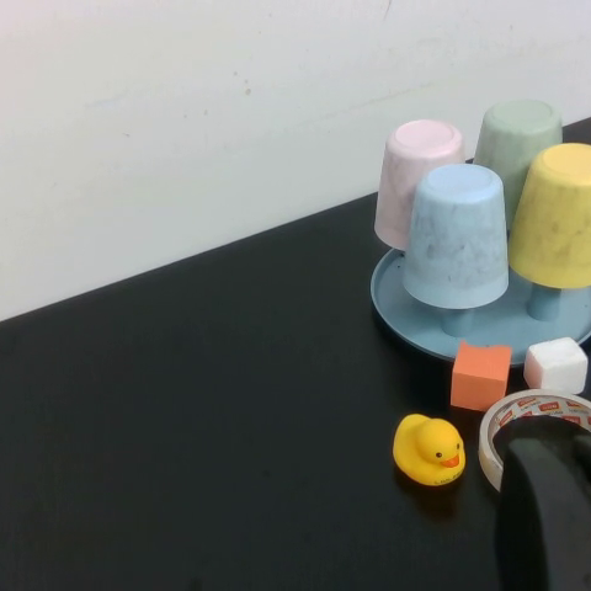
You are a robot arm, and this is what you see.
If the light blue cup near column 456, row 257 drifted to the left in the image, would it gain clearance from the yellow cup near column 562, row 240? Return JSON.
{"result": "yes"}
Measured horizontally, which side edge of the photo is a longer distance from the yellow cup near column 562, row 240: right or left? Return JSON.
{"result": "left"}
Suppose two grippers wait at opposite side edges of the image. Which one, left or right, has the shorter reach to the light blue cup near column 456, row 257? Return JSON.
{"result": "right"}
